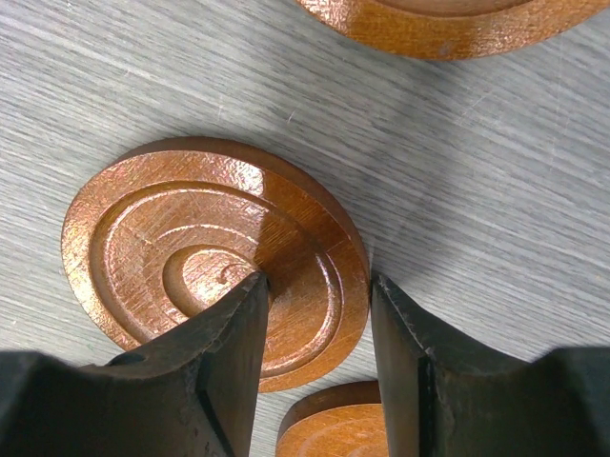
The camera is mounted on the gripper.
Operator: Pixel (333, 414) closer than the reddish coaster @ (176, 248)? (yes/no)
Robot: no
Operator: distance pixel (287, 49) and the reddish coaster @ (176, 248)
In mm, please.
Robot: 74 mm
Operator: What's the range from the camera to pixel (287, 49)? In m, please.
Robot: 0.111 m
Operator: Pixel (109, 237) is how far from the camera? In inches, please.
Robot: 5.6 in
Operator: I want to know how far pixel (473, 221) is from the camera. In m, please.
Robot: 0.130 m
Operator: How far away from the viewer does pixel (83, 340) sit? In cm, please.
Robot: 19.1 cm
